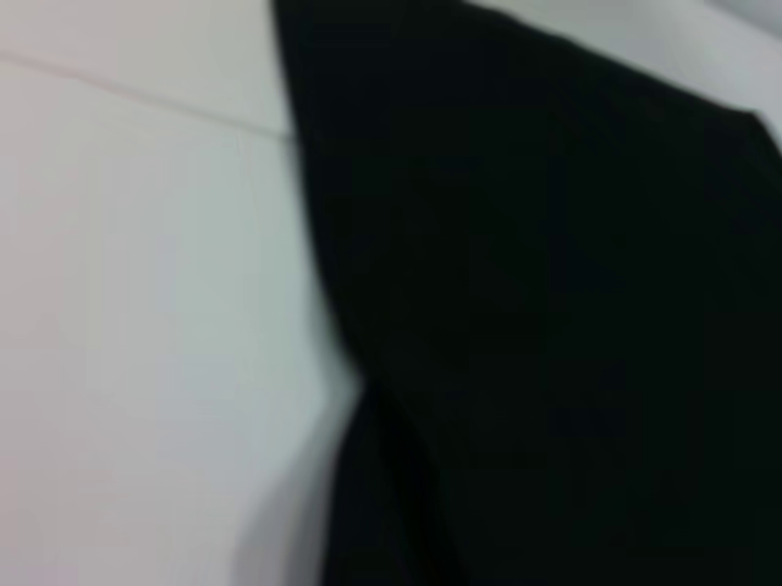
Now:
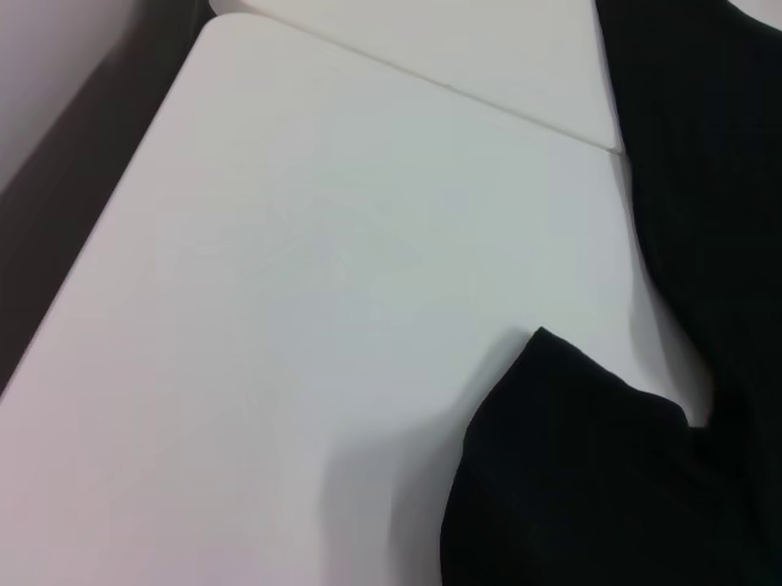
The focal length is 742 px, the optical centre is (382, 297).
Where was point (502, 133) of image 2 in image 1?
[176, 118]
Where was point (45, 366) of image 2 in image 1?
out of view
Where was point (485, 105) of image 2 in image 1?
[156, 87]
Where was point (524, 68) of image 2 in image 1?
[204, 43]
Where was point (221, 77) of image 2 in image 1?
out of view
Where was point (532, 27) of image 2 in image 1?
out of view
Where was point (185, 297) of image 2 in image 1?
out of view
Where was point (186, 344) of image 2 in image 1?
out of view
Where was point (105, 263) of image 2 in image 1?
out of view
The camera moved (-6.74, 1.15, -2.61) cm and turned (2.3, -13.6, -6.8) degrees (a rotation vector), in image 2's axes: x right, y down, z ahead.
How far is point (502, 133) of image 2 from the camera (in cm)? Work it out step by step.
In image 1: (176, 118)
Lens distortion: small
Corrected for the turn = (176, 118) rotated by (-2.3, 13.6, 6.8) degrees = (378, 143)
Shift in x = 378 - 502 = -124 px
Pixels from centre = 378 - 382 = -4 px
Depth = (focal length * move right - pixels from centre * move ahead) / shift = (742 * (-6.74) - (-4) * (-2.61)) / (-124) = (-5001.08 - 10.44) / (-124) = -5011.52 / (-124) = 40.4 cm
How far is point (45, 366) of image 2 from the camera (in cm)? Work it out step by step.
In image 1: out of view, so can't triangulate
Estimated depth ≈ 25.3 cm
